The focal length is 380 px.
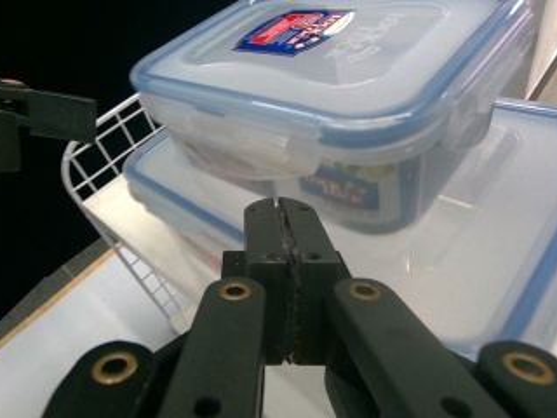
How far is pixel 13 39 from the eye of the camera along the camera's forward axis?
904 millimetres

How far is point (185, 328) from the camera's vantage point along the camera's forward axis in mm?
421

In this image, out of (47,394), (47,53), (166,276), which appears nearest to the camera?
(166,276)

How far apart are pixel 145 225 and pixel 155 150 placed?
8.0 centimetres

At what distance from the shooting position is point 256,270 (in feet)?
0.258

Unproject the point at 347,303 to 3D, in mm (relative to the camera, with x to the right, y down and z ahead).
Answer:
(12, 16, 67)

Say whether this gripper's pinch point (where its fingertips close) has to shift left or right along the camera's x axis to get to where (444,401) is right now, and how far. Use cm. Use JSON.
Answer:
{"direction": "right", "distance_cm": 2.2}

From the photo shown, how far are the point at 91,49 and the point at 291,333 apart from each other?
121.7cm

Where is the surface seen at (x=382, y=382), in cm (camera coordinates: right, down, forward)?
(1.4, 2.4, 5.3)

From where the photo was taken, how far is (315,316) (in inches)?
3.14

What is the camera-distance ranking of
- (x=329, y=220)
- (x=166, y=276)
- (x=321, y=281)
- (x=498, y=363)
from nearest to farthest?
1. (x=498, y=363)
2. (x=321, y=281)
3. (x=329, y=220)
4. (x=166, y=276)

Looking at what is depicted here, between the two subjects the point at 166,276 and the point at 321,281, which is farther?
the point at 166,276

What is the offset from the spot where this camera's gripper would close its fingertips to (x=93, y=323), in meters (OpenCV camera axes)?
(-0.237, 0.141, 0.354)

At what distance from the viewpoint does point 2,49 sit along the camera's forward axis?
35.31 inches

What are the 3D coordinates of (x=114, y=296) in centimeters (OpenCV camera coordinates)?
(-22.1, 11.8, 49.0)

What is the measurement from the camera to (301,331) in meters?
0.080

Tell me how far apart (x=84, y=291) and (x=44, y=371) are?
0.367 feet

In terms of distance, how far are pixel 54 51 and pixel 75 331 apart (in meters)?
0.862

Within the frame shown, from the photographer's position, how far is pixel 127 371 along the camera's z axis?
0.051 metres

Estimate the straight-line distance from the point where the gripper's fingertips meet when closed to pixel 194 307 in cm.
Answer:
35.7

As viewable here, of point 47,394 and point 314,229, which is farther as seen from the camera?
point 47,394

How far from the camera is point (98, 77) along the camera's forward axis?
43.00 inches

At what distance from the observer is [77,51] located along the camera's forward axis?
3.359 feet

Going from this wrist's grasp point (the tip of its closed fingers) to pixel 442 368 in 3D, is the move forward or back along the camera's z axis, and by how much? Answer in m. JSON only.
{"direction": "back", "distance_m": 0.059}

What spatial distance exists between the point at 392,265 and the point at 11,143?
0.156 meters

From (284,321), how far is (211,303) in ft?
0.071

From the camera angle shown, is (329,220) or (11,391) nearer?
(329,220)
